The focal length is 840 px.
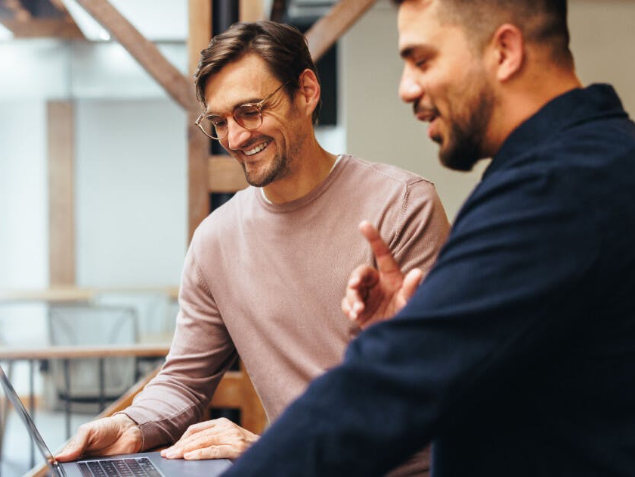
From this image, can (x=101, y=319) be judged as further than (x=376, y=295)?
Yes

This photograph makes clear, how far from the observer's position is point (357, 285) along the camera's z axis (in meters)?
0.98

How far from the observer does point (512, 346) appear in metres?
0.71

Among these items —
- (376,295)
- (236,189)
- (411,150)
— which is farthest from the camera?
(411,150)

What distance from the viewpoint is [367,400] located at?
27.9 inches

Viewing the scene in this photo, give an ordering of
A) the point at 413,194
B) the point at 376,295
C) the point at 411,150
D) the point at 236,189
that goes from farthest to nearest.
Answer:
the point at 411,150 > the point at 236,189 > the point at 413,194 > the point at 376,295

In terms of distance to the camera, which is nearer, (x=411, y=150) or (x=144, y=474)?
(x=144, y=474)

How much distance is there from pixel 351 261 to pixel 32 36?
6.63 m

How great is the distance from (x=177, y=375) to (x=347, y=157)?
0.52 m

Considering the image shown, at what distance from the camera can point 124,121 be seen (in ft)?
24.9

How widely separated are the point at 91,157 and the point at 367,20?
10.1 ft

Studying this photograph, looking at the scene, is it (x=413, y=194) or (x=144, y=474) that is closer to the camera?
(x=144, y=474)

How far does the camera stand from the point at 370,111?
5812mm

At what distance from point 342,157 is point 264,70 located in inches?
9.2

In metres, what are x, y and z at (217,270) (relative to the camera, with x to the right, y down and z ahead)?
(-0.19, 0.06, 1.59)

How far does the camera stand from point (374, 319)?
1044mm

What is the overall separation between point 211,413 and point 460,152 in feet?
7.81

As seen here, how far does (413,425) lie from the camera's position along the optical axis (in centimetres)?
71

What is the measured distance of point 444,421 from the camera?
0.72 m

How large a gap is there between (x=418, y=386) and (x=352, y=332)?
0.78 metres

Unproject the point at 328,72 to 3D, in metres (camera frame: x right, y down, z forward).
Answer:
(0.07, -1.03, 5.24)

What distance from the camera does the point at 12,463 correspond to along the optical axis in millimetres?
5468

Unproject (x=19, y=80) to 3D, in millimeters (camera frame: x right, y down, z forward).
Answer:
(-2646, -1398, 7448)
